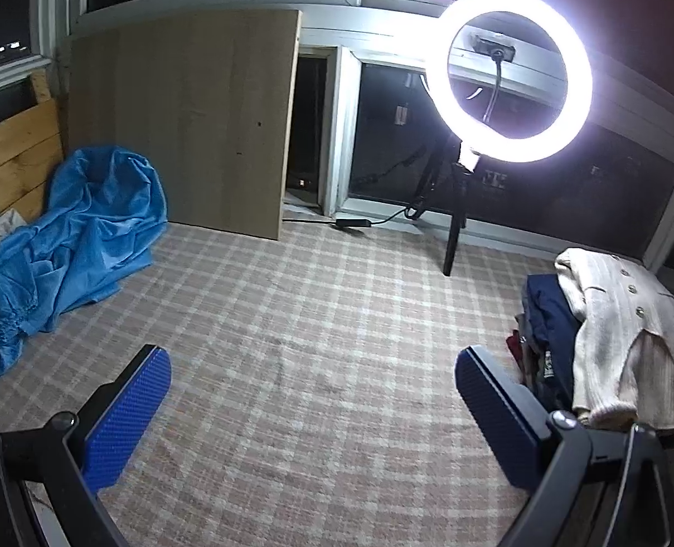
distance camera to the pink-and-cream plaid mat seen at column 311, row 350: 391mm
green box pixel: Green box not visible
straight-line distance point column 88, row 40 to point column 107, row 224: 383mm
